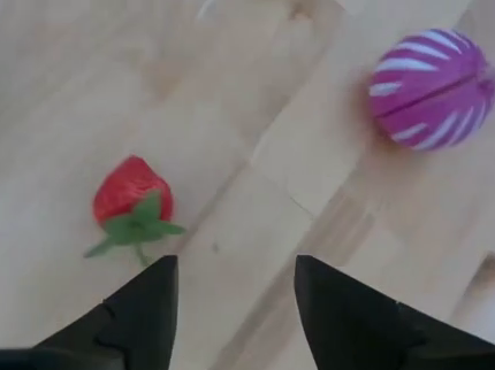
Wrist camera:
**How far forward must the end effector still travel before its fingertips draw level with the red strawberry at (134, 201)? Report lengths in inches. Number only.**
1.4

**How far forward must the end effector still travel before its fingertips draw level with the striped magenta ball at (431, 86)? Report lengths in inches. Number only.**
2.7

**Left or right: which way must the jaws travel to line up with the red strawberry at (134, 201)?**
left

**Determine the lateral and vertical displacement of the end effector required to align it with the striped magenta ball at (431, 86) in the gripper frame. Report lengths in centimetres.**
8.6 to the right, then 5.1 up

